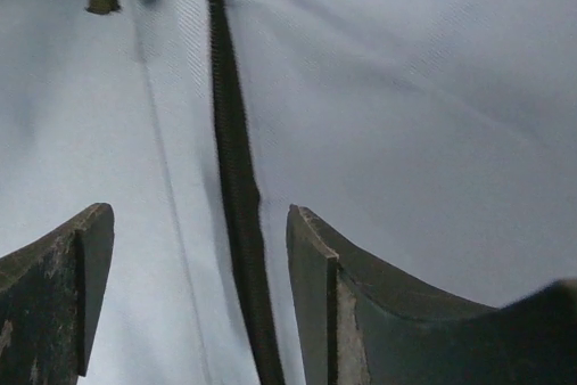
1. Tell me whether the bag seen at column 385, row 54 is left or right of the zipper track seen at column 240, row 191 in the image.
Right
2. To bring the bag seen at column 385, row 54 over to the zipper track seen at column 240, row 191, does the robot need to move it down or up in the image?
Down
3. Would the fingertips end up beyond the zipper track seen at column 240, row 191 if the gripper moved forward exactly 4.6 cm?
Yep
